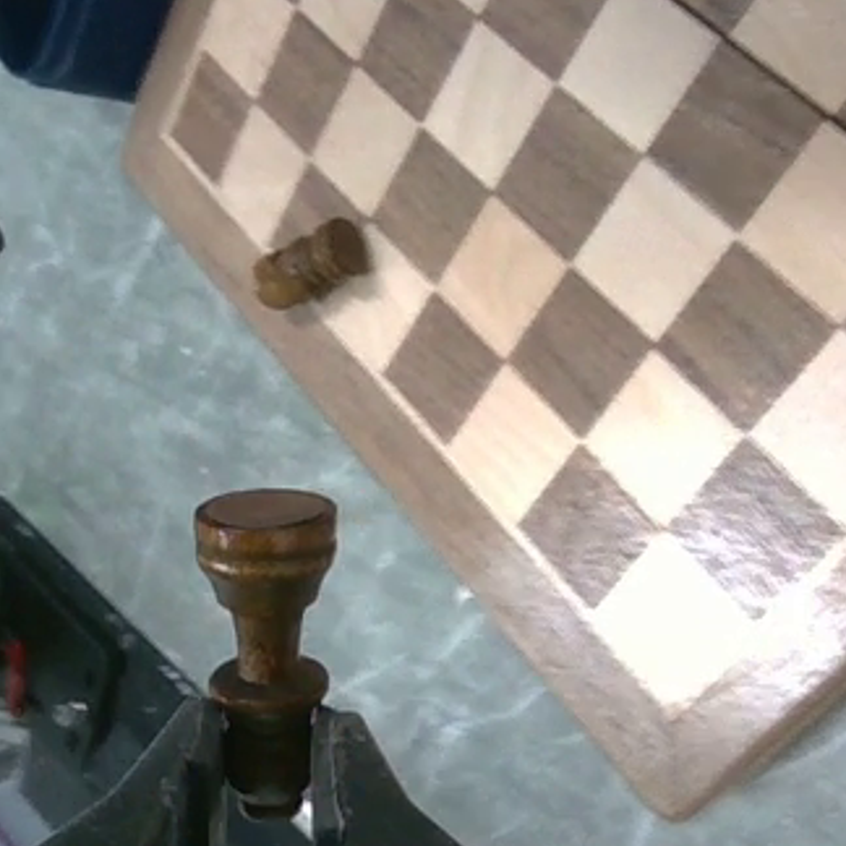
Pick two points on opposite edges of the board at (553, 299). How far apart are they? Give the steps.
Real span ≈ 14.5 cm
Endpoints: (367, 461), (795, 89)
Apparent span = √((795 - 367)² + (461 - 89)²) = 567 px
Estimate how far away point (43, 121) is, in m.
0.467
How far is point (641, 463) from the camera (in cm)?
27.0
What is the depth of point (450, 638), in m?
0.353
